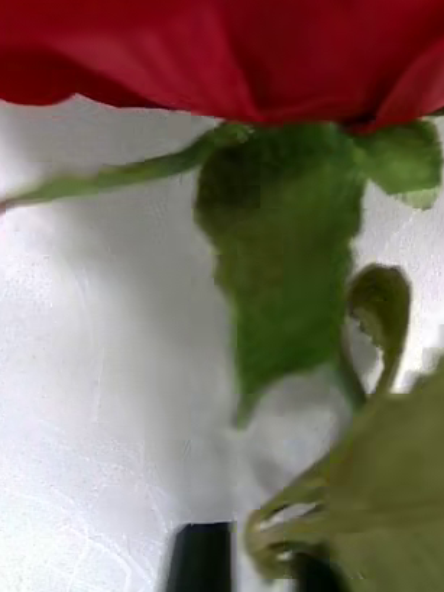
- Report the depth value at the surface at (93, 395). Use inches.
- 4 in
- Okay, the surface at (331, 258) versus the surface at (143, 552): which one's closer to the camera?
- the surface at (331, 258)
- Using depth, how far is the surface at (237, 377) from the surface at (93, 395) in inches?
- 1 in
- In the actual world, the surface at (143, 552) is how far from the surface at (331, 258) in inches?
- 3 in
- The surface at (237, 377) is less than 7 in from camera, true? Reply YES or NO.
- YES
